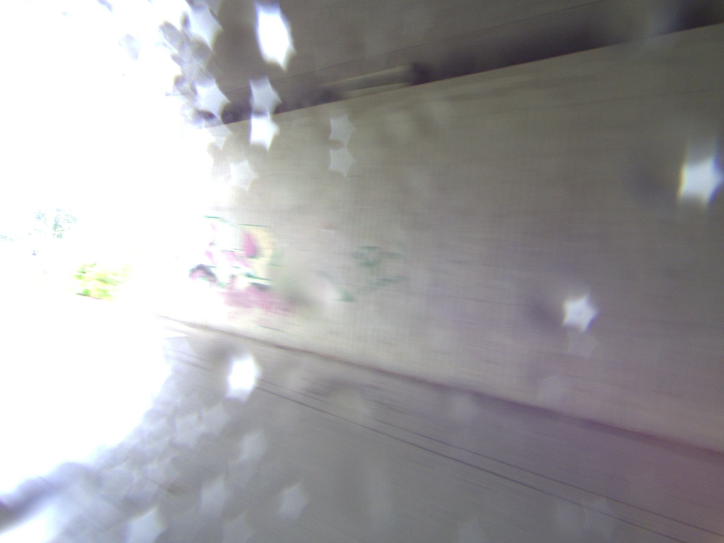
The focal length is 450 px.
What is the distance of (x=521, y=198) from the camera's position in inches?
223

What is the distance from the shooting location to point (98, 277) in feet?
40.4

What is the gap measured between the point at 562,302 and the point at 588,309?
0.30 metres

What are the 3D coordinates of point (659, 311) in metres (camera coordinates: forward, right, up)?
(4.82, 3.24, -0.42)

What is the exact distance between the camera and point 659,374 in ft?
15.7

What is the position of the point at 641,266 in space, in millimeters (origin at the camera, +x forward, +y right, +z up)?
(4970, 3134, 53)

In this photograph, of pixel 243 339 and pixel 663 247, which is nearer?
pixel 663 247

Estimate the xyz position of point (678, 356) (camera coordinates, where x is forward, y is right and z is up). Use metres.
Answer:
(4.71, 3.38, -0.88)

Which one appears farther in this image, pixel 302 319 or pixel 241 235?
pixel 241 235

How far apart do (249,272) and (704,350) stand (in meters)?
6.75

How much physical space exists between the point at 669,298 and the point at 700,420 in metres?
1.25

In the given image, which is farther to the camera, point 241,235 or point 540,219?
point 241,235

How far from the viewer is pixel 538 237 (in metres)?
5.54

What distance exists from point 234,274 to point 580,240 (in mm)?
5865

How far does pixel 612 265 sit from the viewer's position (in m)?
5.08

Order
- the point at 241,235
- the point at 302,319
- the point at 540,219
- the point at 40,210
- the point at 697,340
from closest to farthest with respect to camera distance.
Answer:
the point at 697,340 → the point at 540,219 → the point at 302,319 → the point at 241,235 → the point at 40,210

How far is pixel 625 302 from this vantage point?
16.4 ft

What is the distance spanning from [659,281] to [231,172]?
709cm

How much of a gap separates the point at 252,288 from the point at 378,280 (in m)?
2.58

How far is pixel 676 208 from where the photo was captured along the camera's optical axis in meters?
4.82

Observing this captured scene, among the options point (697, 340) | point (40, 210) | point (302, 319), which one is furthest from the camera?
point (40, 210)

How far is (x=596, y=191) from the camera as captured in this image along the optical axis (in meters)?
5.25

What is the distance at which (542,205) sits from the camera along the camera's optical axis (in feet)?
18.2
